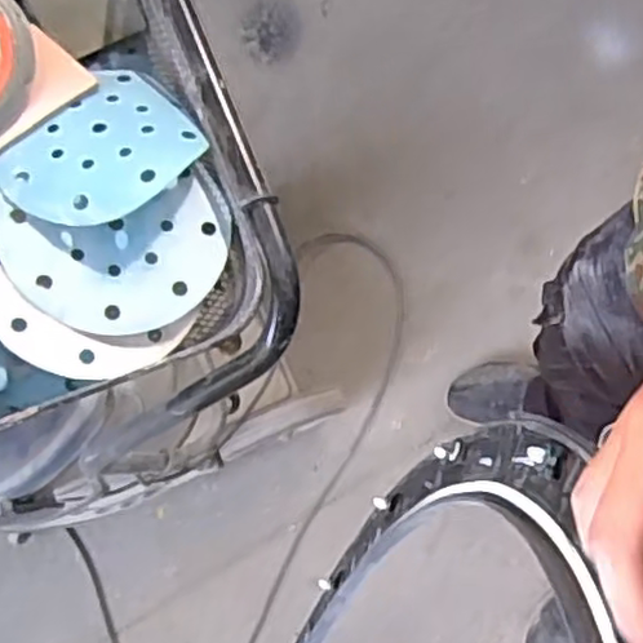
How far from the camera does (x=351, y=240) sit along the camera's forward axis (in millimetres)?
1347

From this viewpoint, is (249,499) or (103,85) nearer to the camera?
(103,85)

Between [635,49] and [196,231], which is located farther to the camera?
[635,49]

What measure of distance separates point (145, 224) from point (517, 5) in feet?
3.564

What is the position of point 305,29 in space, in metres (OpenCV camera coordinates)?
(-0.024, -0.494, 1.419)

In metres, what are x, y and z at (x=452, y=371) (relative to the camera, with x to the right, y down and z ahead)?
(0.208, 0.078, 1.300)

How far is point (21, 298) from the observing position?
552 millimetres

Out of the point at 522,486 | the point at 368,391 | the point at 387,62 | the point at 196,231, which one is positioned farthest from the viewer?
the point at 387,62

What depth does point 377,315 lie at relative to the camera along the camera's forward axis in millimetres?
1327

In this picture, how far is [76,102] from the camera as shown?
0.585m

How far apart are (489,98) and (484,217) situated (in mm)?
209

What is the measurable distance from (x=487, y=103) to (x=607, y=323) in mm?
864

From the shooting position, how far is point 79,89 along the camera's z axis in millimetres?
588

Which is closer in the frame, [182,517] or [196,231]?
[196,231]

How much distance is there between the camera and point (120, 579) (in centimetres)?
128.5

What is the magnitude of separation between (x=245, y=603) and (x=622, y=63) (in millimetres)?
1068

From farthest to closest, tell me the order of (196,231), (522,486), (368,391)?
(368,391)
(196,231)
(522,486)

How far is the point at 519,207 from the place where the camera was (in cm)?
136.0

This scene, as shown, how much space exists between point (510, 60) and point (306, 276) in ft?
1.692

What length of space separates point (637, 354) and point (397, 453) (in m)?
0.733

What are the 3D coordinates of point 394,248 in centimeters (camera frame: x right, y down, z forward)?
(12.1, -11.9, 136.0)

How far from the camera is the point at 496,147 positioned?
137.8 cm

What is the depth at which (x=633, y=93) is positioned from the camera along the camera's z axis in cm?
135.9
